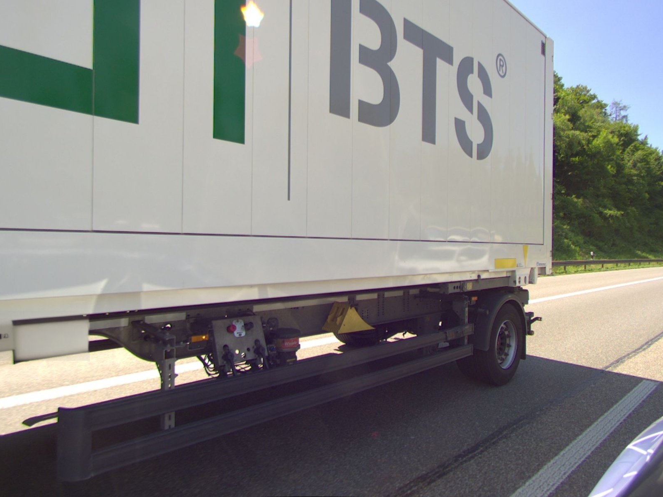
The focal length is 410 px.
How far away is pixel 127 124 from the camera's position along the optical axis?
1.83 meters

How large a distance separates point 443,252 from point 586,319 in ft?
22.1

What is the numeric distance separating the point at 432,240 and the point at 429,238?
0.09 m

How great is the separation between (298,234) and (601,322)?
8.27m

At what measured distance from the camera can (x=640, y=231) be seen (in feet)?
217

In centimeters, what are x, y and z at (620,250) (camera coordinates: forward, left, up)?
(5186, -3506, -20)

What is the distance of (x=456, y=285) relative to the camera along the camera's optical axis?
4002 millimetres

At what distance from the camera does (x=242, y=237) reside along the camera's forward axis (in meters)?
2.26

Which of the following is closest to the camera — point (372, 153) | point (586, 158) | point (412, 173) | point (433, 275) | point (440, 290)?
point (372, 153)

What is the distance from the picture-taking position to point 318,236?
264 cm

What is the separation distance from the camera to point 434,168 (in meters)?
3.54

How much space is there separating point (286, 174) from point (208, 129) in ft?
1.80

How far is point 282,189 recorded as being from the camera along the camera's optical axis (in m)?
2.46

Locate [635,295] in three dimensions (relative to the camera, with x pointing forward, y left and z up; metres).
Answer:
(13.47, -9.54, -1.43)

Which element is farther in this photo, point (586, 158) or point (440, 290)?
point (586, 158)

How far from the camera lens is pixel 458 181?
3.80 metres

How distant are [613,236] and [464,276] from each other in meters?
66.7

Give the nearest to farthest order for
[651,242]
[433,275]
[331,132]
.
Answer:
[331,132] → [433,275] → [651,242]

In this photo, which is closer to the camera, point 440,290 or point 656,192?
point 440,290

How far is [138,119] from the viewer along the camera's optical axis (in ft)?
6.01

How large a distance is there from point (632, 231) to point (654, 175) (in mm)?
22506

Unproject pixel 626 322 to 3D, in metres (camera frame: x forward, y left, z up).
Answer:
(8.70, -5.97, -1.43)
